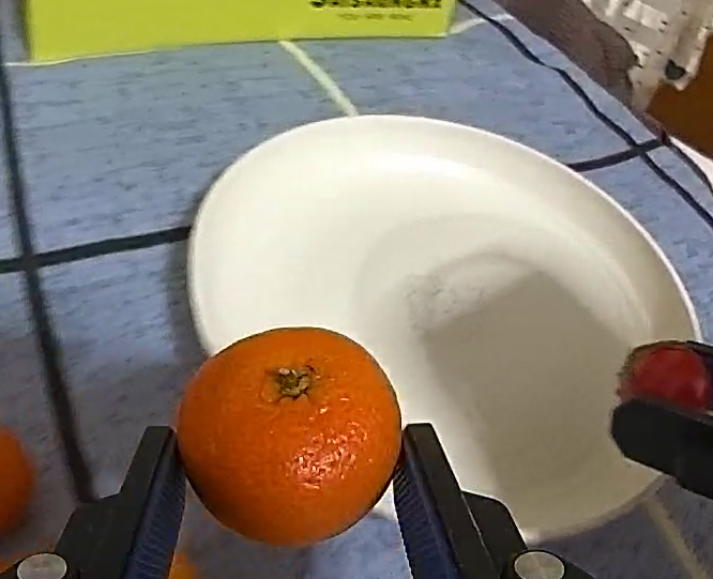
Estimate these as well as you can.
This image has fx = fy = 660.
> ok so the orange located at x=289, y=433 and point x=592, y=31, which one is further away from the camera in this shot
Point x=592, y=31
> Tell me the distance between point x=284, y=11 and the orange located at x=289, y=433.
About 31.9 centimeters
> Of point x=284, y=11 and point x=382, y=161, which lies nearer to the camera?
Point x=382, y=161
